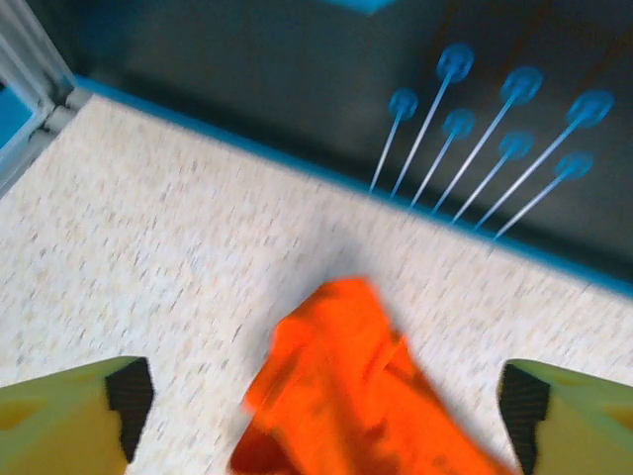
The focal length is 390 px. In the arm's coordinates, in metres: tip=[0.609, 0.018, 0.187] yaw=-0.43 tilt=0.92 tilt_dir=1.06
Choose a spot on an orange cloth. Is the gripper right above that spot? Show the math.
Orange cloth: pixel (341, 401)
Spot straight below the gripper: (297, 402)
Gap right in the image ≈ 0.026 m
Gap up in the image ≈ 0.001 m
Image right, in the arm's axes = (cos(yaw), sin(yaw)) = (cos(-0.43), sin(-0.43)) = (0.909, -0.417)
Image up, in the arm's axes = (-sin(yaw), cos(yaw)) = (0.417, 0.909)
Move = gap right × image right + gap up × image up = 0.026 × (0.909, -0.417) + 0.001 × (0.417, 0.909) = (0.024, -0.010) m
Goal = tip + move = (0.609, 0.018) + (0.024, -0.010) = (0.633, 0.008) m
Distance to move = √(0.024² + (-0.010)²) = 0.026 m
Lined up (within 0.02 m)? 0.026 ≥ 0.02, so no
